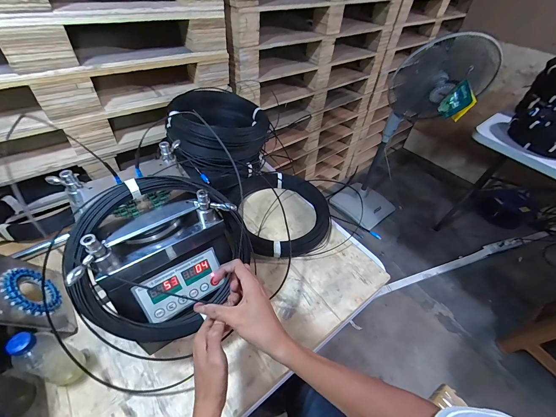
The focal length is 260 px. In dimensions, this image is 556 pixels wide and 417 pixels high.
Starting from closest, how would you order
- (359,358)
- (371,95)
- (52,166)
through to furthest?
1. (52,166)
2. (359,358)
3. (371,95)

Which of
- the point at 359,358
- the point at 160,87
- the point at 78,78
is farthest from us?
the point at 359,358

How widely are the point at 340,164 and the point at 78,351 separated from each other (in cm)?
194.9

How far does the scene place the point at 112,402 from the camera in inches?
18.96

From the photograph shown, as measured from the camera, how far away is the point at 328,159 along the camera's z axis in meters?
2.04

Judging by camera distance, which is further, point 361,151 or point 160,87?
point 361,151

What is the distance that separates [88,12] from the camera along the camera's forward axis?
680 mm

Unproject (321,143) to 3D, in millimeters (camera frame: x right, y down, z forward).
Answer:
(281, -422, 1704)

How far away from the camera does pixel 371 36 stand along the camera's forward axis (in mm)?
1555

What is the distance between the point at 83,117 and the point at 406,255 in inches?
71.51

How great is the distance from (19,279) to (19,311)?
0.08 m

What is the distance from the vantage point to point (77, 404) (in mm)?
482

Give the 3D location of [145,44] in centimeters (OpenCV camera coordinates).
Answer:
(-48.6, -60.2, 96.1)

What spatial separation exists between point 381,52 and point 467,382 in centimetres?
184.8

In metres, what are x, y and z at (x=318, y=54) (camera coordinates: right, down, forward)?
(0.200, -0.756, 1.284)

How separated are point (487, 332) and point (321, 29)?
1.82 metres

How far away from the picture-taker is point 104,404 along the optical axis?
0.48 meters

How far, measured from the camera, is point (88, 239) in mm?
376

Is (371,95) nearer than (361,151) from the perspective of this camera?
Yes

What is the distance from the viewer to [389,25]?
4.917ft

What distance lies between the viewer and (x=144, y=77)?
101.7 cm

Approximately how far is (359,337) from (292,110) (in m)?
1.25

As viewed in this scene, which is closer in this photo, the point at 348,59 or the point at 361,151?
the point at 348,59
